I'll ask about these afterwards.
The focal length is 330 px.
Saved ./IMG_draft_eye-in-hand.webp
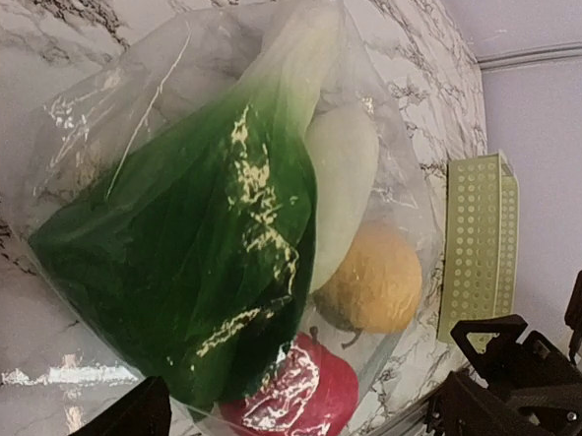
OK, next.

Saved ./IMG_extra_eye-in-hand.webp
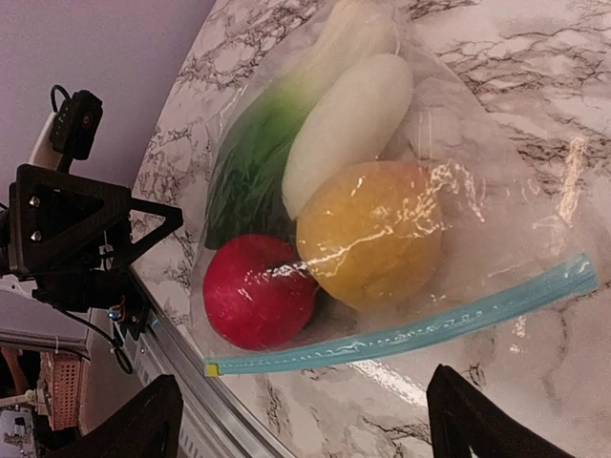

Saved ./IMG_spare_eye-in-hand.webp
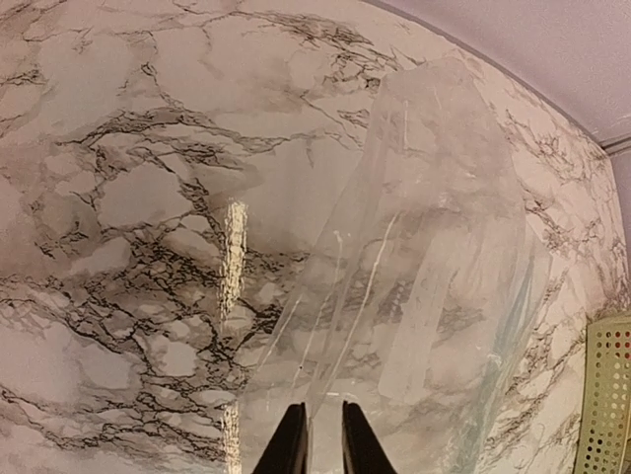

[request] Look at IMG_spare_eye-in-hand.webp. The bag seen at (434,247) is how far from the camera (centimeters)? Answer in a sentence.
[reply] The camera sees the bag seen at (434,247) at a depth of 26.2cm.
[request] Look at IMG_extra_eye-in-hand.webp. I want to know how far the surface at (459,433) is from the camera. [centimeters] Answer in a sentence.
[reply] The depth of the surface at (459,433) is 7.5cm.
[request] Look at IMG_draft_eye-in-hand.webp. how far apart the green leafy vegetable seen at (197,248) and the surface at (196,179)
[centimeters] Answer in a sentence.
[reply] From the green leafy vegetable seen at (197,248) to the surface at (196,179) it is 2.5cm.
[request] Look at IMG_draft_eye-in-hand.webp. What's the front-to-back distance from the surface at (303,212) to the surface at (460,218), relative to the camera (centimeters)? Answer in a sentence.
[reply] Subtracting the depth of the surface at (303,212) from that of the surface at (460,218) gives 29.2cm.
